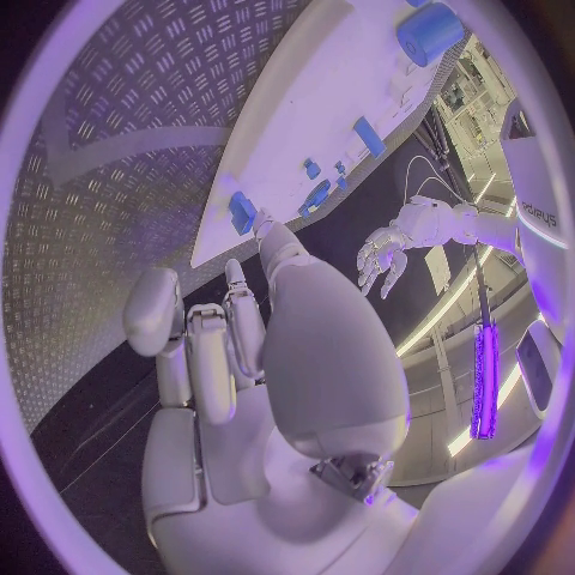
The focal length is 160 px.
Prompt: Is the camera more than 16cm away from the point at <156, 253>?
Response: no

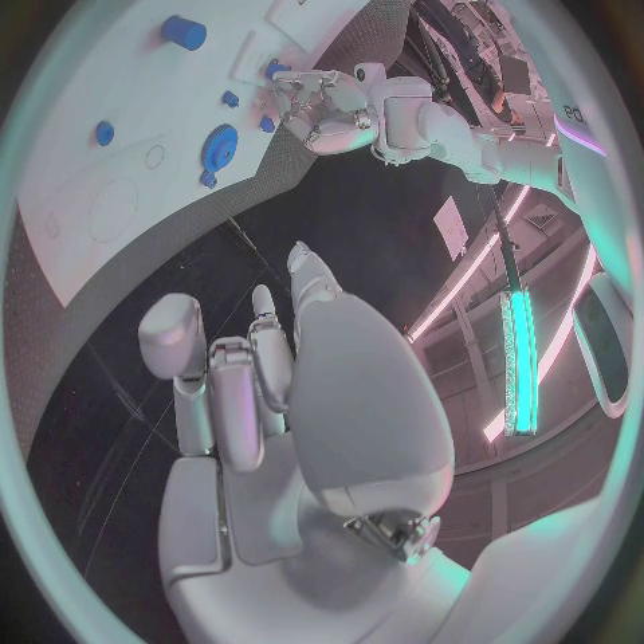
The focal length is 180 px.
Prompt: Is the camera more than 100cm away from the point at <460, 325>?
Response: yes

